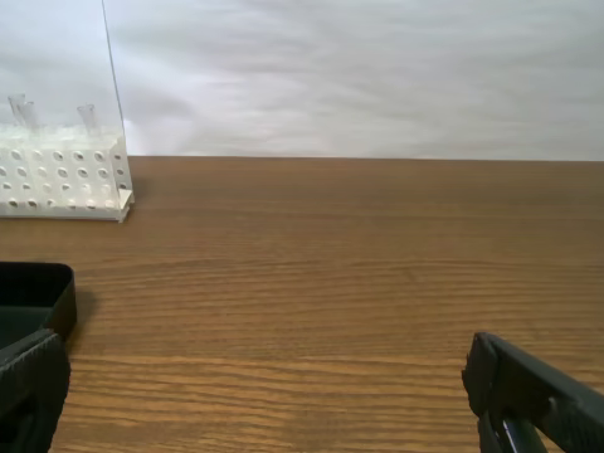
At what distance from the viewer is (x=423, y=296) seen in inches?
14.93

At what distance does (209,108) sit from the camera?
0.58 meters

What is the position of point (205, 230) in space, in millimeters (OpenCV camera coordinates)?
(-107, 5, 446)

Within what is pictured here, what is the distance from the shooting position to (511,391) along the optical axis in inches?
3.25

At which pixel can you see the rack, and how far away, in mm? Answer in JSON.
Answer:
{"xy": [39, 176], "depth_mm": 419}

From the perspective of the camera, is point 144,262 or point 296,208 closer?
point 144,262

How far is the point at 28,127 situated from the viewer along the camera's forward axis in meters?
0.43

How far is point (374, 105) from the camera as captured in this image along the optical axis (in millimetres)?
600

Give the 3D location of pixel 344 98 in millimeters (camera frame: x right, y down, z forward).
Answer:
(58, -182, 592)

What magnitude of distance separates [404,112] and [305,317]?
38.8 centimetres

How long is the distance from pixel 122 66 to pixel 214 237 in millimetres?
293

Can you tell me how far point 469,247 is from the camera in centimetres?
45.2

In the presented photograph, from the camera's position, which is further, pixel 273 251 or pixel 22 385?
pixel 273 251

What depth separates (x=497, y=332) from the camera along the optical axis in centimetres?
34.7

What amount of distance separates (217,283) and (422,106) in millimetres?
409

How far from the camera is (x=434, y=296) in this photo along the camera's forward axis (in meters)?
0.38

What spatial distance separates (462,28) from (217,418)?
1.792ft

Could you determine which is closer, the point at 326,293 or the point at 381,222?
the point at 326,293
